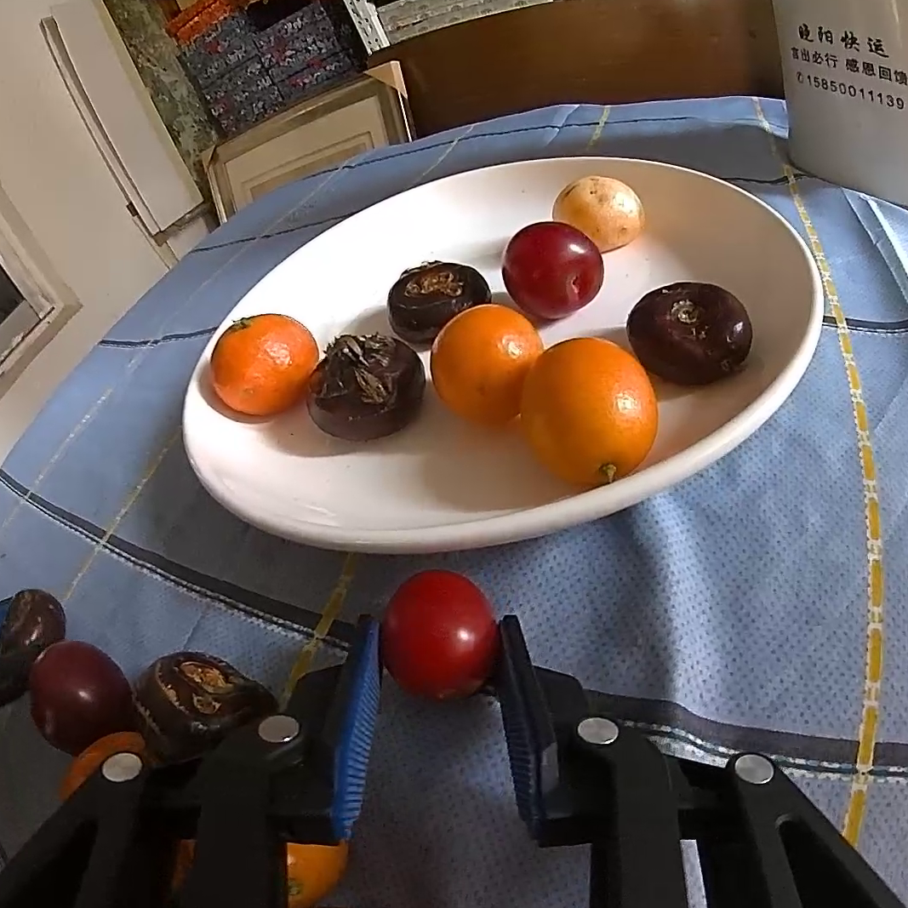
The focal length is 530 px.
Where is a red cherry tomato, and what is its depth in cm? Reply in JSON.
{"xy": [438, 631], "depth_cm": 11.2}
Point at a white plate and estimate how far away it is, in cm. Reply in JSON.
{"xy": [443, 482], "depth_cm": 16.0}
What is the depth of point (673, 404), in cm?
15.1
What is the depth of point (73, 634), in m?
0.195
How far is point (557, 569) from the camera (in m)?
0.140
